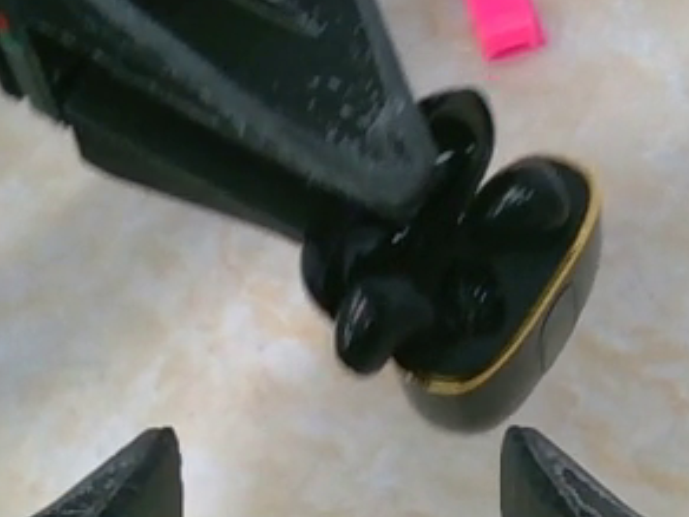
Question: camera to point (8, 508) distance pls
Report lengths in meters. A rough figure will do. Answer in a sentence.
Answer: Relative to the camera, point (8, 508) sits at a depth of 0.42 meters.

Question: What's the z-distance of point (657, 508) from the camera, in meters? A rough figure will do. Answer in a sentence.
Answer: Point (657, 508) appears at a camera distance of 0.35 meters.

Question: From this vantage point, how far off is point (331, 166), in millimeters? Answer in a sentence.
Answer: Looking through the camera, point (331, 166) is about 171 millimeters away.

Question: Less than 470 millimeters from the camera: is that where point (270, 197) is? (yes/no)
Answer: yes

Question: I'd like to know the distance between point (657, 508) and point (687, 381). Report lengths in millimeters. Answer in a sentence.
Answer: A straight line from point (657, 508) to point (687, 381) would be 49 millimeters long.

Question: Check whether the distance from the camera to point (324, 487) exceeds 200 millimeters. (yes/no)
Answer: yes

